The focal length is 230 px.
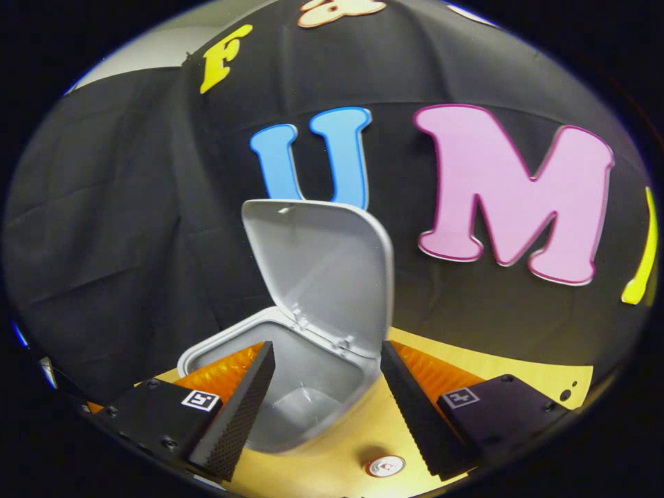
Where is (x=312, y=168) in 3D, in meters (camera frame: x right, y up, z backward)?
(-0.043, 0.215, -0.482)

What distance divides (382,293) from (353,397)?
0.133 metres

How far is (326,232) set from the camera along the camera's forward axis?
0.181m

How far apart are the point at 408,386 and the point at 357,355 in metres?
0.153

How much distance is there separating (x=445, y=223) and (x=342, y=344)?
0.961 feet

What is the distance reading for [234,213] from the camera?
0.580 m

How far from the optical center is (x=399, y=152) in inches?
13.87

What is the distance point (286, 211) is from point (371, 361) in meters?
0.201

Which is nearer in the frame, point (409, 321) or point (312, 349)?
point (312, 349)

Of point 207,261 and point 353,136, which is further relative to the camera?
point 207,261

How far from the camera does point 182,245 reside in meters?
0.633

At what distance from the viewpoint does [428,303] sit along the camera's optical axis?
467mm

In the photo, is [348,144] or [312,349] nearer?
[312,349]

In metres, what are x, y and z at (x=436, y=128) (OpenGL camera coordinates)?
(0.177, 0.227, -0.282)

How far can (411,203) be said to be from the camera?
0.387 meters

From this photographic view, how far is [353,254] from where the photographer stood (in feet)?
0.563

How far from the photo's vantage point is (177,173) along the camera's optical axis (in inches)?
21.59
